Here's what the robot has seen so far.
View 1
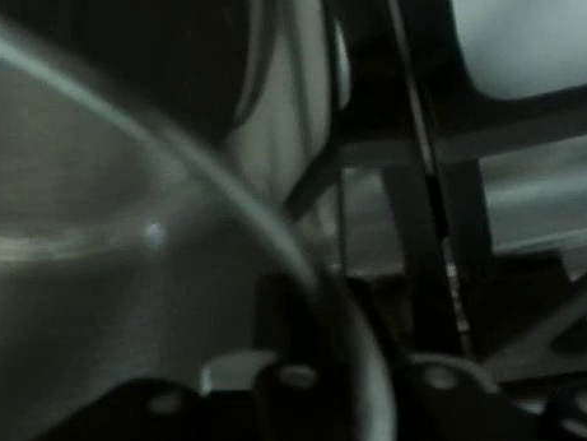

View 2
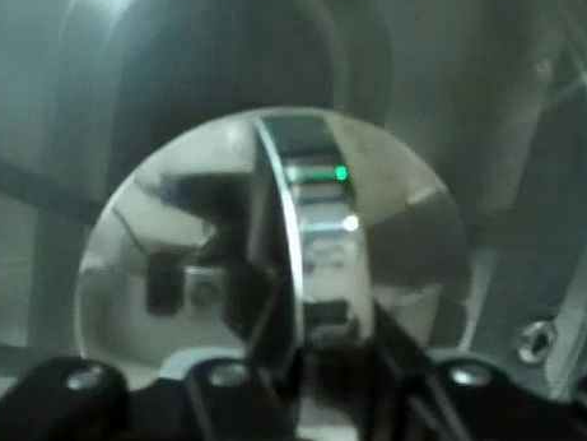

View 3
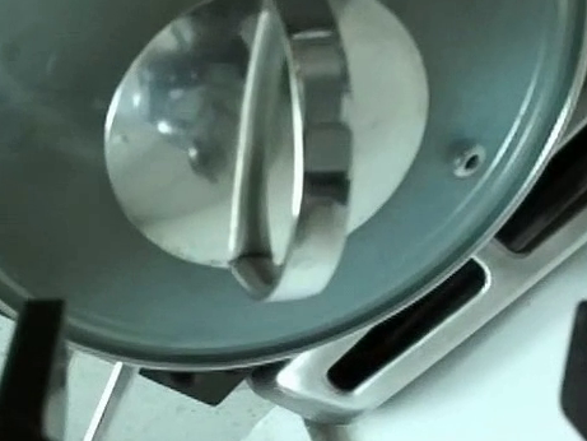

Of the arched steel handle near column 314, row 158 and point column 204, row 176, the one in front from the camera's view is the arched steel handle near column 314, row 158.
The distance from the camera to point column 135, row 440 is 49.8 centimeters.
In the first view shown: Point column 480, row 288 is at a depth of 30.8 centimeters.
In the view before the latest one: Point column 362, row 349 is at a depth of 16.1 centimeters.
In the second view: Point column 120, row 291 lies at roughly 18.8 centimeters from the camera.
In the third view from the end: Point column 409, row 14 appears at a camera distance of 23.6 centimeters.
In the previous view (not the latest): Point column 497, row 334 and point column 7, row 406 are 14.1 centimeters apart.
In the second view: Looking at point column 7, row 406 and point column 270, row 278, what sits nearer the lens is point column 7, row 406.
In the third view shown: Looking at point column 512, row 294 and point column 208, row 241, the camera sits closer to point column 208, row 241.
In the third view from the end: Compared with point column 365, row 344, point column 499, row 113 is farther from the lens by 9.2 centimeters.
